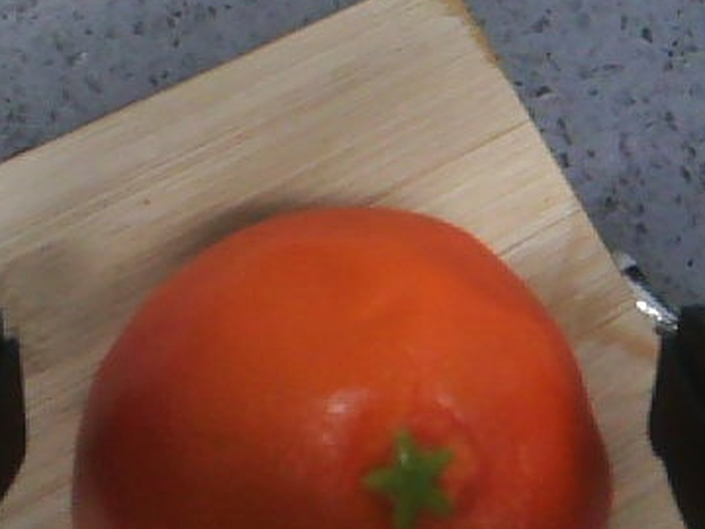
Prompt: What is the depth value of the surface at (118, 320)?
Response: 16cm

Prompt: What's the depth to the surface at (114, 241)?
Response: 16cm

Prompt: Is the surface at (478, 418) less than 20cm from the camera? Yes or no?
Response: yes

Prompt: Depth of the surface at (425, 514) from the viewer?
Response: 10cm

Prompt: Please report the distance between the lens and the surface at (664, 526).
Response: 17cm

Prompt: At what distance from the camera does the surface at (59, 402) appear?
Response: 16cm

